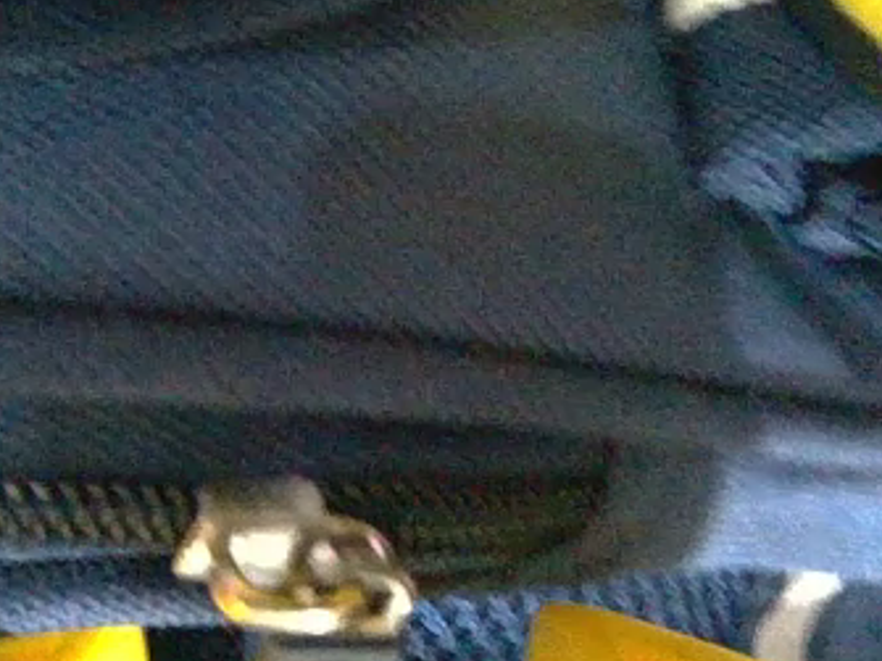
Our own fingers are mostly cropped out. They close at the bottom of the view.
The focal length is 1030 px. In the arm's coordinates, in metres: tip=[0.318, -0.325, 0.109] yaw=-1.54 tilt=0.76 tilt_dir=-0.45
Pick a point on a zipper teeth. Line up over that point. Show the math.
Zipper teeth: at (430, 514)
Going straight down, the gripper lands at: (335, 653)
Offset right in the image ≈ 0.002 m
Offset up in the image ≈ 0.014 m
Image right, in the arm's axes = (cos(yaw), sin(yaw)) = (cos(-1.54), sin(-1.54)) = (0.031, -1.000)
Image up, in the arm's axes = (-sin(yaw), cos(yaw)) = (1.000, 0.031)
Move = offset right × image right + offset up × image up = 0.002 × (0.031, -1.000) + 0.014 × (1.000, 0.031) = (0.014, -0.002) m
Goal = tip + move = (0.318, -0.325) + (0.014, -0.002) = (0.332, -0.327) m
Distance to move = √(0.014² + (-0.002)²) = 0.014 m
Lined up before moving (within 0.02 m)? 0.014 < 0.02, so yes
